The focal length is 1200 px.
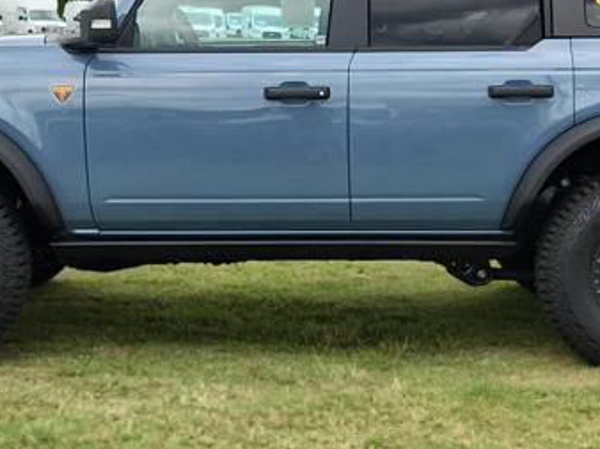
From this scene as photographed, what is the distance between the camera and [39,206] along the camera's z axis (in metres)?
4.85

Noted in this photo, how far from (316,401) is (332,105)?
1.19m

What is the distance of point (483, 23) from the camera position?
4.90 metres

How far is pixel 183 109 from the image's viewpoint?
15.7 feet

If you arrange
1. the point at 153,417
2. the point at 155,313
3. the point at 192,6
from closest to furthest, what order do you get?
the point at 153,417, the point at 192,6, the point at 155,313

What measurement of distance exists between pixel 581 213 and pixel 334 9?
4.29 ft

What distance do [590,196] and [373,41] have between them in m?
1.09

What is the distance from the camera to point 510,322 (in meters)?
5.91

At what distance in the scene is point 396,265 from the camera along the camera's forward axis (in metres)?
7.25

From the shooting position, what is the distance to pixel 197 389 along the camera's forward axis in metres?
4.56

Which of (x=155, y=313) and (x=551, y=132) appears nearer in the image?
(x=551, y=132)

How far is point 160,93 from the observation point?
4794 mm

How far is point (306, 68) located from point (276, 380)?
1.25 meters

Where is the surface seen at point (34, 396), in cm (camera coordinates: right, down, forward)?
(-98, 63, 448)

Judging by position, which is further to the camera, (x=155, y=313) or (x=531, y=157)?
(x=155, y=313)

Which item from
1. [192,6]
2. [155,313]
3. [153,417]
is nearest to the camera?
[153,417]

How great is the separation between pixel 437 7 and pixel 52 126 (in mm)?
1649

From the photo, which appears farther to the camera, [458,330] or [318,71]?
[458,330]

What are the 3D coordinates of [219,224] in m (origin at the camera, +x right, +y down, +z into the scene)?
(-0.33, 0.00, 4.92)

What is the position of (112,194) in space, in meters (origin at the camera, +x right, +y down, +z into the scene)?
(-0.76, -0.12, 4.87)

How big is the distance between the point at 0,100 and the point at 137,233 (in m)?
0.77

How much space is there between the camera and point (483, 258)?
501 centimetres

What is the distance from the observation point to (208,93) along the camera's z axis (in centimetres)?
479
